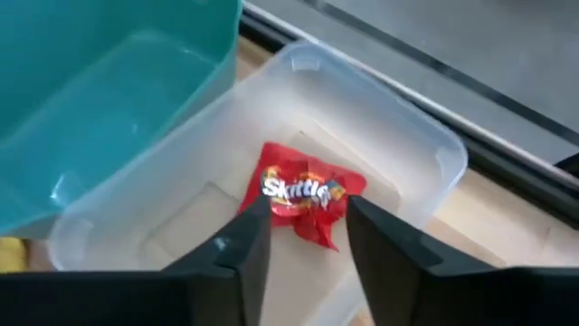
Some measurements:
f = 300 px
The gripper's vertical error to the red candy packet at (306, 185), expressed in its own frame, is 3 cm down.
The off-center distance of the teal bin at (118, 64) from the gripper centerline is 16 cm to the left.
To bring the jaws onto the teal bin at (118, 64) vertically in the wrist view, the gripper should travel 4 cm up.
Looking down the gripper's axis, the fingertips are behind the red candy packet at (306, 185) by 8 cm.
